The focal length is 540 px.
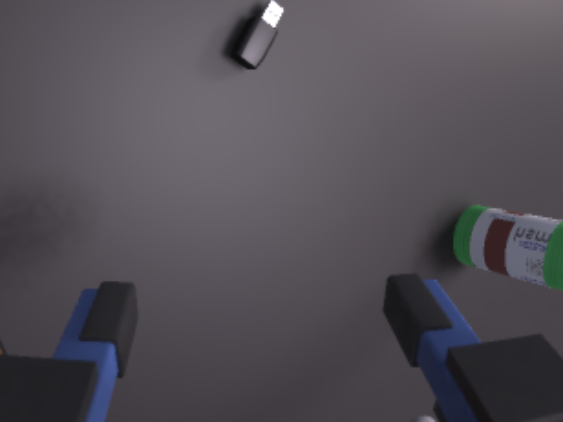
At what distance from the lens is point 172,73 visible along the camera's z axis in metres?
0.236

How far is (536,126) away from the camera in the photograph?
0.418 meters

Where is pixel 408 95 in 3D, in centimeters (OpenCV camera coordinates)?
(8.0, -7.0, 32.3)

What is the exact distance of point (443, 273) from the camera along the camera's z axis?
0.371 metres

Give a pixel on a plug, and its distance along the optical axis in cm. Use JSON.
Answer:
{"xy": [256, 37], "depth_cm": 24.4}

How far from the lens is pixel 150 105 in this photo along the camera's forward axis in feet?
0.764

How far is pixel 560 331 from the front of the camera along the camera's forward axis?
0.514 metres

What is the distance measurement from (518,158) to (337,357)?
0.715 feet

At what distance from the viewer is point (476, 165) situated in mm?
374

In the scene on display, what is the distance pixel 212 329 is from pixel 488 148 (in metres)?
0.242

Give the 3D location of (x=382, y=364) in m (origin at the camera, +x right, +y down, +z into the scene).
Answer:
(0.069, 0.104, 0.353)

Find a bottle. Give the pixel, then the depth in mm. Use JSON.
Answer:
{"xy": [541, 251], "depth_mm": 312}

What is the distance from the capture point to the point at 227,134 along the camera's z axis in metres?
0.257

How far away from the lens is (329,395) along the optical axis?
0.330 meters
